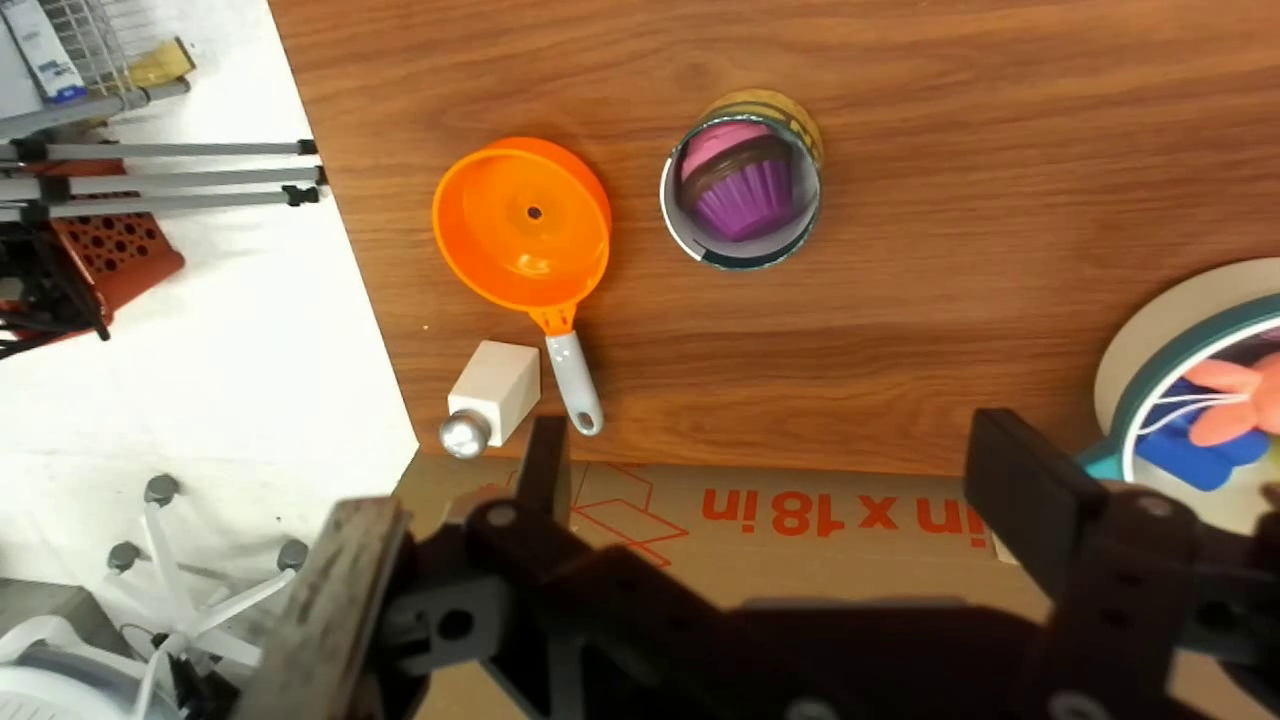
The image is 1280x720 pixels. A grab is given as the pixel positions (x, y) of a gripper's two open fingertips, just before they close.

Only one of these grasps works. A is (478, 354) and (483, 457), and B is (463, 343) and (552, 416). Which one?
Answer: A

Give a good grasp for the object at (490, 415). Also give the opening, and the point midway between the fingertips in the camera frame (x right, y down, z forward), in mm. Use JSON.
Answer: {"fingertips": [[438, 374], [526, 442]], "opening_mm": 59, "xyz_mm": [-84, 27, 397]}

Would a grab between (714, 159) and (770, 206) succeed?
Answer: No

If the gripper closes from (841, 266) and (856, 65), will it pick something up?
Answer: No

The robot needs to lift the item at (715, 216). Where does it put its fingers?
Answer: [[659, 135], [838, 217]]

